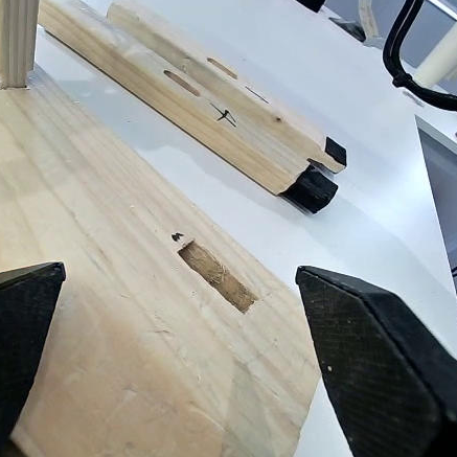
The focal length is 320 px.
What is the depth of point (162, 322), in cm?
10.7
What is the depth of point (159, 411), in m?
0.090
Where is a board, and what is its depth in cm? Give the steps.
Pixel: (287, 127)
Edge pixels: (112, 3), (344, 168)
Apparent size = √((344 − 112)² + (168 − 3)²) = 285 px
Actual size ≈ 23.9 cm
Distance = focal length × actual size ÷ apparent size = 320 × 23.9 ÷ 285 = 26.8 cm
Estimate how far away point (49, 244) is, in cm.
11.0
